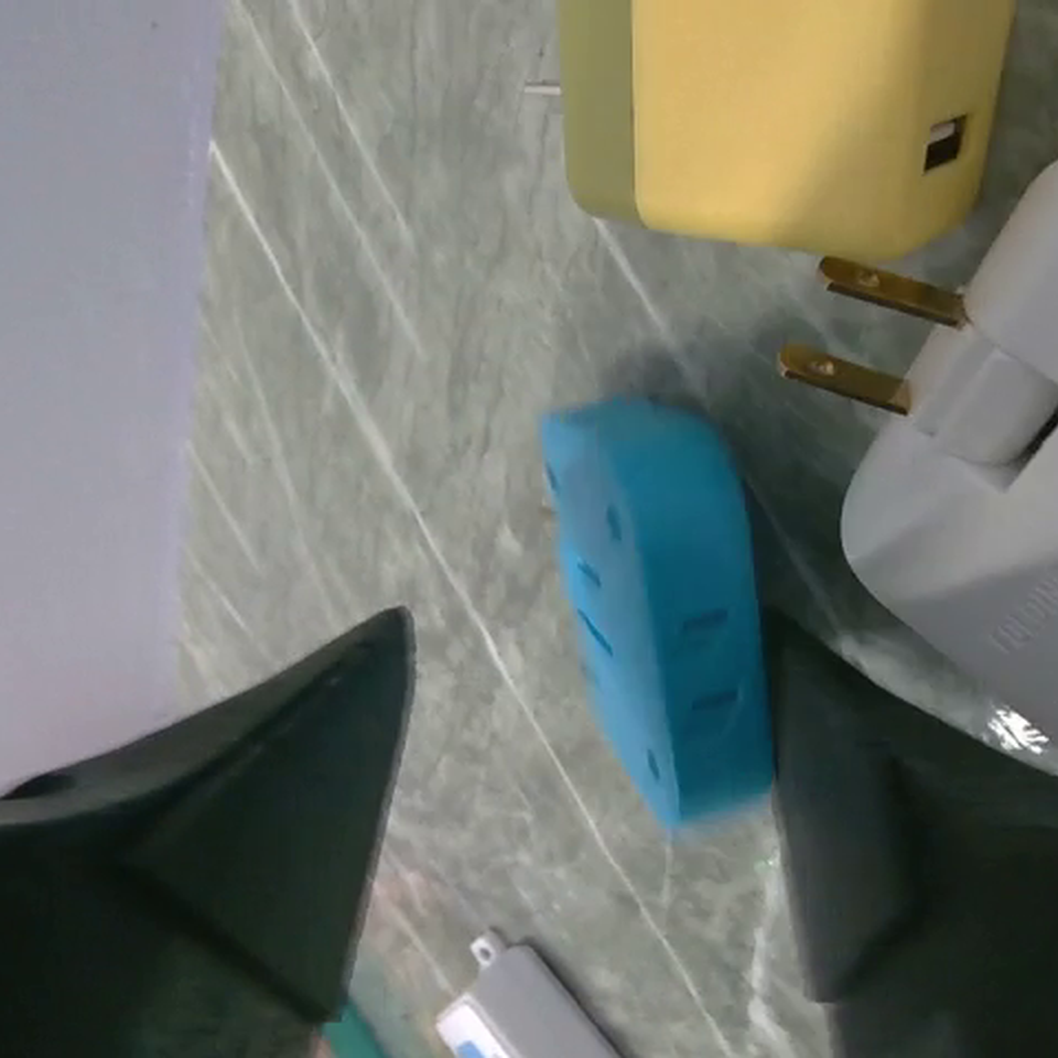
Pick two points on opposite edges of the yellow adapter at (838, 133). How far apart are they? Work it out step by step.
Physical span ≈ 4.9 cm
Opposite edges: (565, 133), (990, 133)
Span in the image = 990 - 565 = 425 px
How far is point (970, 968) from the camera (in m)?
0.061
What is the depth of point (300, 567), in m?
0.317
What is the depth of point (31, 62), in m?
0.183
